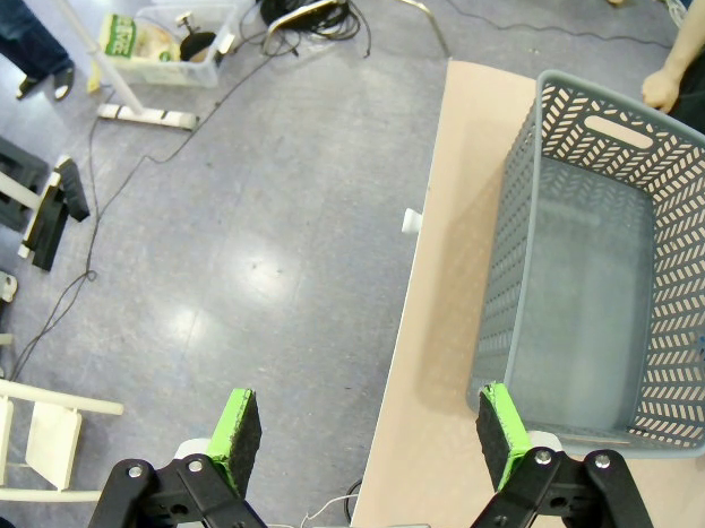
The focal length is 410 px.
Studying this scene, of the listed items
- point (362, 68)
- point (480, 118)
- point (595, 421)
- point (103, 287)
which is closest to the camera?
point (595, 421)

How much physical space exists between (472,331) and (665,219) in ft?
0.874

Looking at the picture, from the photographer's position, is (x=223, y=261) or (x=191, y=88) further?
(x=191, y=88)

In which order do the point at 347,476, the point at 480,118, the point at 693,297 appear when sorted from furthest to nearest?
the point at 347,476 → the point at 480,118 → the point at 693,297

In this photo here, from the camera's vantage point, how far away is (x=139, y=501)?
2.97 inches

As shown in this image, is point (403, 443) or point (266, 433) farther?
point (266, 433)

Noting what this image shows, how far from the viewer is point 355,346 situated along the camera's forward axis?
1213mm

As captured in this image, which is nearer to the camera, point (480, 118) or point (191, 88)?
point (480, 118)

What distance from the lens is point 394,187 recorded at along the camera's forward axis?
1.335m

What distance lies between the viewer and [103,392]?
47.25 inches

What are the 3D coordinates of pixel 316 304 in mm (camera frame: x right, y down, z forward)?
(-111, 125, 1249)

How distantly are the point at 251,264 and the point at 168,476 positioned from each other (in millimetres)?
1236

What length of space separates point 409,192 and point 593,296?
3.265ft

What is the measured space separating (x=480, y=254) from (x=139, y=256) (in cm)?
127.3

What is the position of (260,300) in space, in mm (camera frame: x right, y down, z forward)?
(-287, 113, 1260)

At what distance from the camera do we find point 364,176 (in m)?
1.349

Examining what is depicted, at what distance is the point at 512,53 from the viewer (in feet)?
4.899

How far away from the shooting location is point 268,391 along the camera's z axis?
3.900 feet

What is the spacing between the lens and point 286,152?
4.551ft

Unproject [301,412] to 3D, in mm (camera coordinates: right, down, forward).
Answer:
(-153, 444, 1171)

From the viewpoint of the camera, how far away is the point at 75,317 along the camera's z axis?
1269mm

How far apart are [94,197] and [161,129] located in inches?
14.98

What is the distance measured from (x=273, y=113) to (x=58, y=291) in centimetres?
107.9
